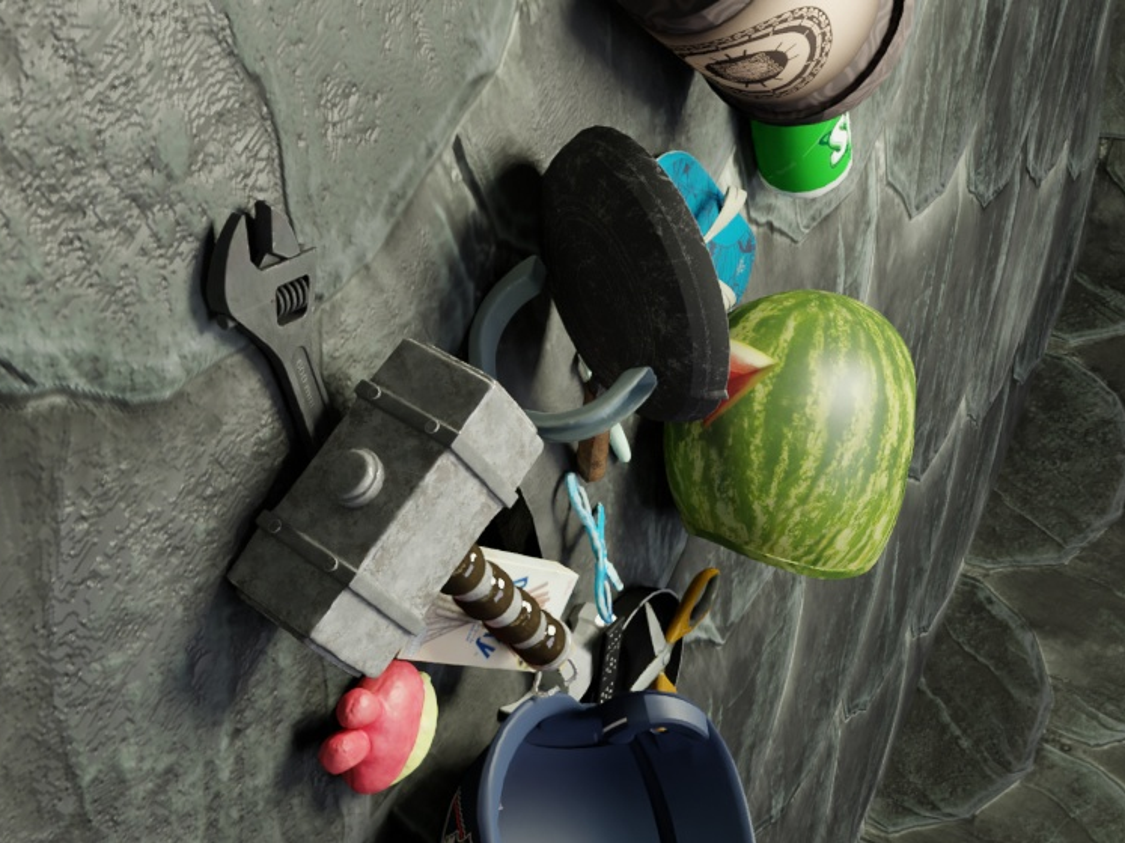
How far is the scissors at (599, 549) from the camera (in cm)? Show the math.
Edge pixels: (572, 471), (610, 624)
True size across the line of sight ~ 12.9 cm
Apparent size = sqrt((610 - 572)**2 + (624 - 471)**2) = 158 px
Focal length ~ 1380 px
Depth = focal length * true size / apparent size = 1380 * 12.9 / 158 = 112.7 cm
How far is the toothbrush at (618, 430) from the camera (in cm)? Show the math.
Edge pixels: (578, 356), (623, 464)
True size across the line of sight ~ 9.5 cm
Apparent size = sqrt((623 - 578)**2 + (464 - 356)**2) = 117 px
Depth = focal length * true size / apparent size = 1380 * 9.5 / 117 = 112.1 cm
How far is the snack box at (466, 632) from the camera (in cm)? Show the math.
Edge pixels: (400, 658), (578, 577)
True size across the line of sight ~ 13.6 cm
Apparent size = sqrt((578 - 400)**2 + (658 - 577)**2) = 196 px
Depth = focal length * true size / apparent size = 1380 * 13.6 / 196 = 95.8 cm
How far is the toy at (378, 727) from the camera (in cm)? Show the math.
Edge pixels: (426, 673), (348, 786)
True size across the line of sight ~ 9.0 cm
Apparent size = sqrt((426 - 348)**2 + (786 - 673)**2) = 137 px
Depth = focal length * true size / apparent size = 1380 * 9.0 / 137 = 90.7 cm
